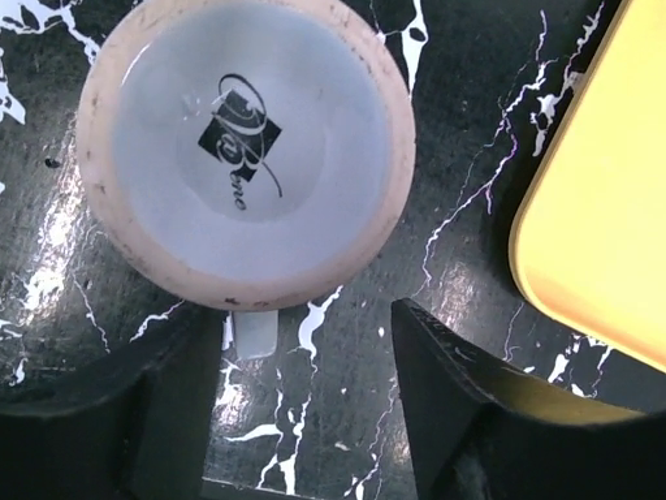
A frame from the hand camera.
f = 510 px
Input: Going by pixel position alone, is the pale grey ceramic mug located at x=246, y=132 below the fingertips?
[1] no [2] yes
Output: [1]
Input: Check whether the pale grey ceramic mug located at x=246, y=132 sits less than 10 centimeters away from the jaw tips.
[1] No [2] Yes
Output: [2]
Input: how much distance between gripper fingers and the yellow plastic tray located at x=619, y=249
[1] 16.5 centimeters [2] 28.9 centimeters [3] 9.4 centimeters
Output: [1]
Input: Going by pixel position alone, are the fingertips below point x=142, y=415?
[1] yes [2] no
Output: [2]
